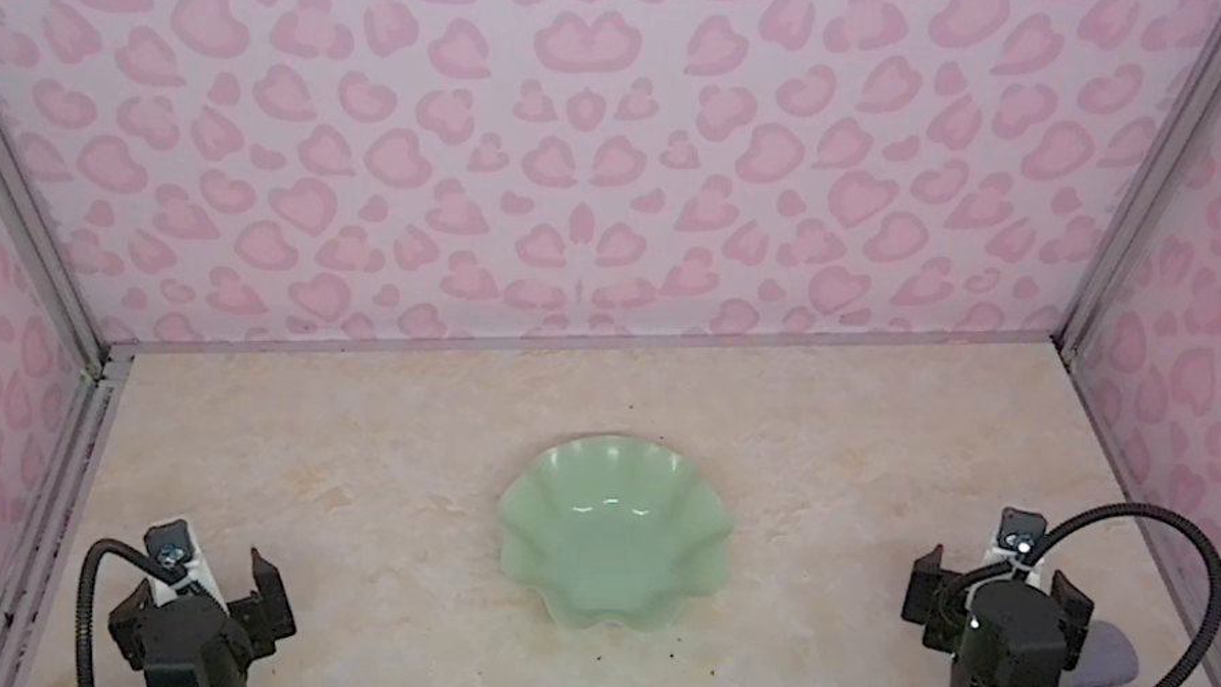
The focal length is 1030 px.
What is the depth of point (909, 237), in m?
1.155
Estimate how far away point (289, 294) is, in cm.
121.6
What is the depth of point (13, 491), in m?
1.116
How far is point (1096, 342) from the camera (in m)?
1.234
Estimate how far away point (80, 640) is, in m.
0.640
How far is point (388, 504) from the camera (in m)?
1.094
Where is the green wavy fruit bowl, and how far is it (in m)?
(606, 528), 1.055 m
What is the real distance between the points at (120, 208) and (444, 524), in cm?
49.8
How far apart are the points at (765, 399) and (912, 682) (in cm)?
36.7
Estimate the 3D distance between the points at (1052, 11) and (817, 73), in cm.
21.5
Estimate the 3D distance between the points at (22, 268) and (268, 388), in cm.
29.3
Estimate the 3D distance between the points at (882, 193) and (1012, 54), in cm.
18.3
